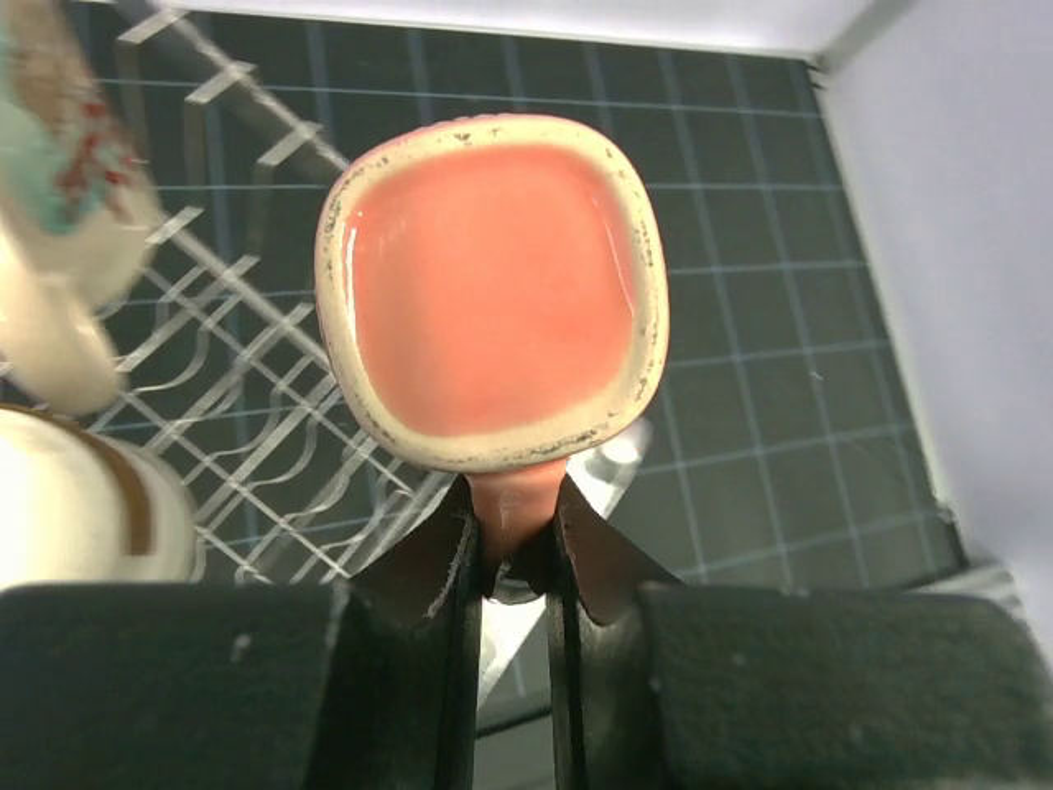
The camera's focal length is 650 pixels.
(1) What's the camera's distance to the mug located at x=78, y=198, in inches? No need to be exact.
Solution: 8 inches
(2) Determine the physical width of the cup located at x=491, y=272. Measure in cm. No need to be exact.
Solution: 5 centimeters
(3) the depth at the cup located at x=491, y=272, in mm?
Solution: 84 millimeters
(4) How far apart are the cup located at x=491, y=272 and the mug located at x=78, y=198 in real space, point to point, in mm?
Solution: 176 millimeters
